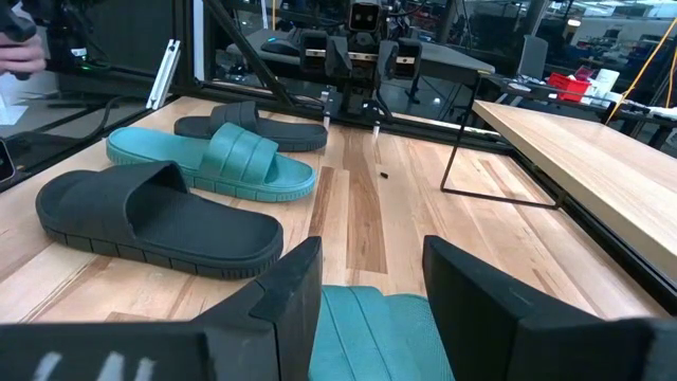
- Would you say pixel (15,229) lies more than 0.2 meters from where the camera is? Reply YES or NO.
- YES
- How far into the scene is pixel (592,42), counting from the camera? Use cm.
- 325.7 centimeters
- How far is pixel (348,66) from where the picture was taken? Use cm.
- 55.4 centimeters
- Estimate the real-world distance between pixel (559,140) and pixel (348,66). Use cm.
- 33.0 centimeters
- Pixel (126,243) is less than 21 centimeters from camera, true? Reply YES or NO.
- NO
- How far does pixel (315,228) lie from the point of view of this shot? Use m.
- 0.391 meters
